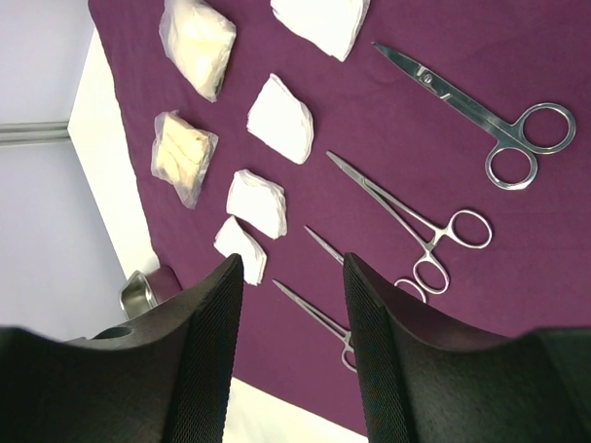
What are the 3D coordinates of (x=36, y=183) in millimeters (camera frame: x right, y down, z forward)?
(-515, -76, 741)

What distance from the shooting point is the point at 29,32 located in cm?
54.7

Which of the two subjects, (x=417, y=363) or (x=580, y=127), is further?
(x=580, y=127)

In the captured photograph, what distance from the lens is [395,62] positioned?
250mm

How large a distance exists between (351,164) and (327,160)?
0.025 metres

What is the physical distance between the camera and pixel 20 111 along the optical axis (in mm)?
683

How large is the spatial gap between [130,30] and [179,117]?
0.148 meters

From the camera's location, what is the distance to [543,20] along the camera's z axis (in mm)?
191

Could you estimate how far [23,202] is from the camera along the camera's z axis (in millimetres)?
716

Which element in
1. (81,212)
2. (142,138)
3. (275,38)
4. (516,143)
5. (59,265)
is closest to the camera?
(516,143)

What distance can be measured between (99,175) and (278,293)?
0.482 meters

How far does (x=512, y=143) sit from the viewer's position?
0.702 feet

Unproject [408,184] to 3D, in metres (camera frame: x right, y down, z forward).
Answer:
(0.080, -0.026, 0.267)

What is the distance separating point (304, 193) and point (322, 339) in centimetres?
14.5

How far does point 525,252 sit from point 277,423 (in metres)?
0.373

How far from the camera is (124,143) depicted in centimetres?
58.1

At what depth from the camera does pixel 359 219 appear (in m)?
0.305

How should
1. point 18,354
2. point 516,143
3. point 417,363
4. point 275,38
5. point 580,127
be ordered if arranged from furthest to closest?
1. point 275,38
2. point 516,143
3. point 580,127
4. point 417,363
5. point 18,354

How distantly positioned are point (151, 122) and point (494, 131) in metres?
0.428

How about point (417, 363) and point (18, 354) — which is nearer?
point (18, 354)

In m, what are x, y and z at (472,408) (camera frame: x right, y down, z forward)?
(0.023, 0.024, 0.049)

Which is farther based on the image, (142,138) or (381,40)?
(142,138)

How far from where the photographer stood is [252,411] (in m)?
0.502
